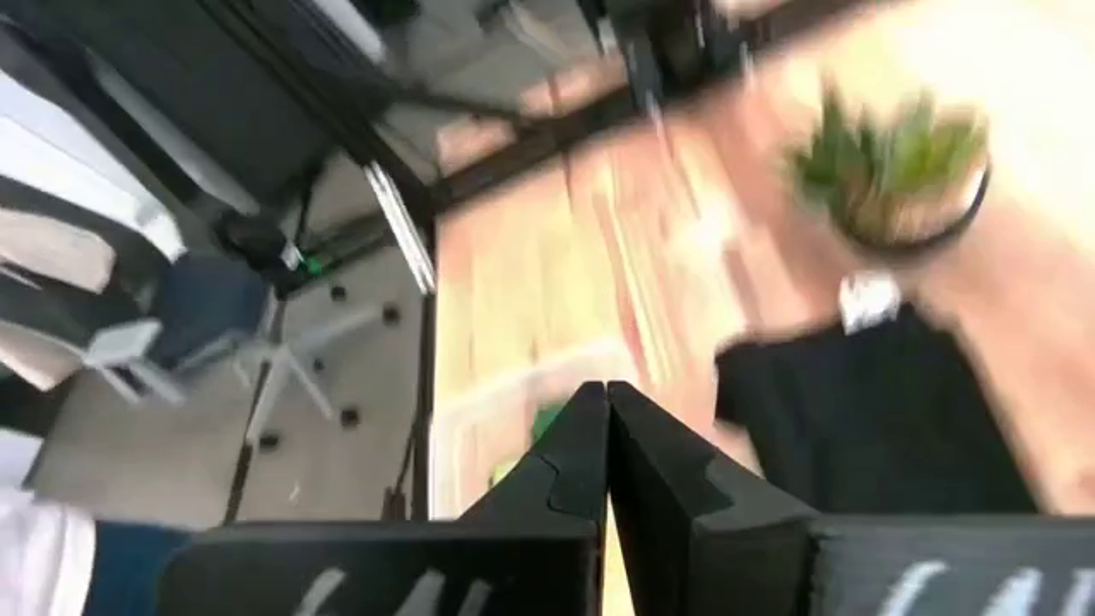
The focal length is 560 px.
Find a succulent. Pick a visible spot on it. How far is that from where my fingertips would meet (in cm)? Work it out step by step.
Where the fingertips would meet: at (612, 403), depth ≈ 10.9 cm
Succulent: at (873, 170), depth ≈ 36.8 cm
Ahead = object depth − fingertip depth = 36.8 − 10.9 = 25.9 cm
Right of the fingertips ≈ 20.0 cm
Down from the fingertips ≈ -11.1 cm
Distance = √(ahead² + right² + down²) = √(25.9² + 20.0² + (-11.1)²) = 34.6 cm
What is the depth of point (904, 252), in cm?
40.1
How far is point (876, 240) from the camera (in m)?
0.392
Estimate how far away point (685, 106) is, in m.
0.619
